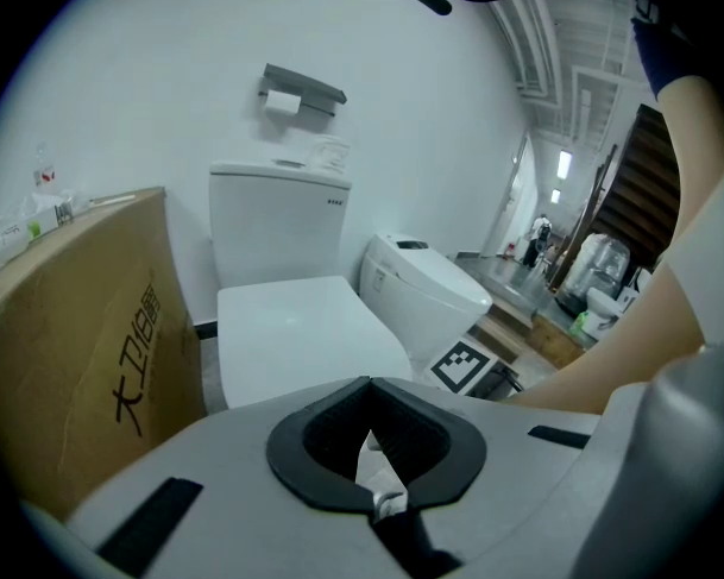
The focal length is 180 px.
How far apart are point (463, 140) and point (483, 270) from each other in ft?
4.657

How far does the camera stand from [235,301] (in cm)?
36.2

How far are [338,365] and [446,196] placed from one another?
54.83 inches

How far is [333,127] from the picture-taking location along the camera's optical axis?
1.842 ft

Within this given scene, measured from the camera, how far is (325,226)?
1.612ft

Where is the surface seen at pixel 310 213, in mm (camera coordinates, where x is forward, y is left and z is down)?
(446, 135, -201)

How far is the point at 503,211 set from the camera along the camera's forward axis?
7.089 feet

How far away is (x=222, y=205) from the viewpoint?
1.035 feet

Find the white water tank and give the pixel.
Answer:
(278, 219)

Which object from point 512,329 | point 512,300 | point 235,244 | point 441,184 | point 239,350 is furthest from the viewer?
point 512,300

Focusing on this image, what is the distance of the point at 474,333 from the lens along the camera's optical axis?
120.5cm

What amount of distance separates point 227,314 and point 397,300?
64.5 centimetres

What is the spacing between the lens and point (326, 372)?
0.302 metres

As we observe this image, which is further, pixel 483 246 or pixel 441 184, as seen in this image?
pixel 483 246

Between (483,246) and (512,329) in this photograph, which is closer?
(512,329)

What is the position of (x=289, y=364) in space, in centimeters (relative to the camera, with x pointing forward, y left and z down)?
(29.4, 12.9, 13.3)

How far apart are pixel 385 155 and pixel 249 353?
0.952 metres

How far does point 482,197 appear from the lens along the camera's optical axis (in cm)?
156.1
